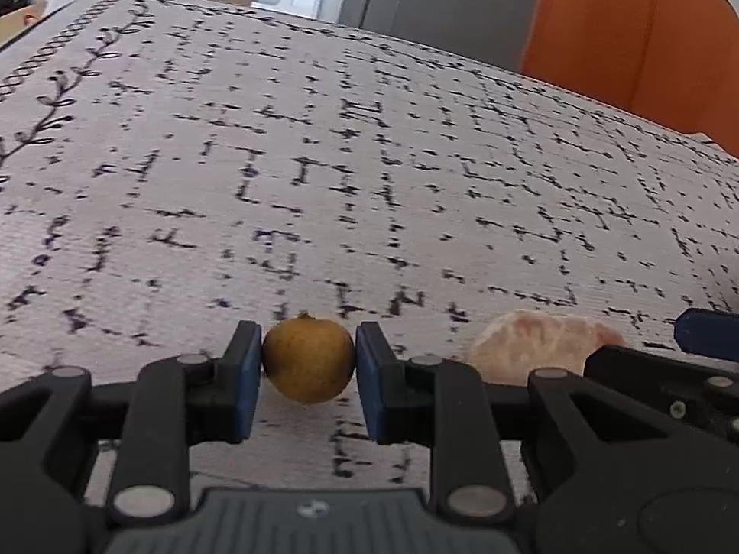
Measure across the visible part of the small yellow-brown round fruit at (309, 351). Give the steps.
Physical size ≈ 2.0 cm
Edges: (296, 401), (319, 318)
Size in the image = √((319 − 296)² + (401 − 318)²) = 86 px
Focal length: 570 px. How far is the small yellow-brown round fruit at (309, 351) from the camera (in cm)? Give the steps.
Depth = focal length × physical size ÷ size in the image = 570 × 2.0 ÷ 86 = 13.3 cm
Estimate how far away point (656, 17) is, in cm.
67.8
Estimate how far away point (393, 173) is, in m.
0.274
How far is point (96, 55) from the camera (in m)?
0.310
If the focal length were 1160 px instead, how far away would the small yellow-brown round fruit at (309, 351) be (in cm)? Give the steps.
Depth = focal length × physical size ÷ size in the image = 1160 × 2.0 ÷ 86 = 27.0 cm
